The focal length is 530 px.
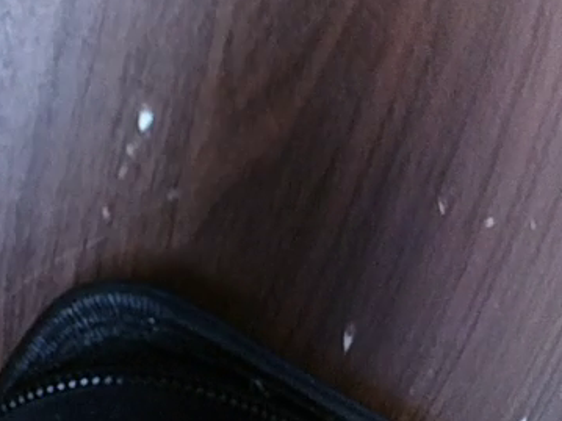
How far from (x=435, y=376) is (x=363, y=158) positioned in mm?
52

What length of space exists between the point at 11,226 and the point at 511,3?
0.097 meters

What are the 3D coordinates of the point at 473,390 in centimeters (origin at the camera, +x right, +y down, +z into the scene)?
(4.5, 4.1, 11.3)

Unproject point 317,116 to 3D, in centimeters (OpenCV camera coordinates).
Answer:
(0.6, -1.5, 8.6)

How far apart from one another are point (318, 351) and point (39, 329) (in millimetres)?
51

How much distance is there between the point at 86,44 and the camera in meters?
0.073

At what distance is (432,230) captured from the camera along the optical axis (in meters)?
0.098

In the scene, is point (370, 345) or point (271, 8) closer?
point (271, 8)

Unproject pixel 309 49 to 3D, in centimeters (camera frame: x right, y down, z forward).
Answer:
(0.5, -2.6, 8.3)

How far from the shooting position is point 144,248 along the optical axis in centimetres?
8.4

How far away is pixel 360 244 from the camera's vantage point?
0.310ft

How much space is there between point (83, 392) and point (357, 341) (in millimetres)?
52

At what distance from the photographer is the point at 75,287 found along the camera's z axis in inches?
3.25

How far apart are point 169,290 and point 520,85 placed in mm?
76

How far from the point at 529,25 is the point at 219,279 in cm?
7.6

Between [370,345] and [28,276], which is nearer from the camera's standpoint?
[28,276]

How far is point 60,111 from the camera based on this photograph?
0.075 meters

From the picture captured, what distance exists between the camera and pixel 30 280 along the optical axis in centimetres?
8.0

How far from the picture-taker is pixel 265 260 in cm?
9.0

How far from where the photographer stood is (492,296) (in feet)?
0.350
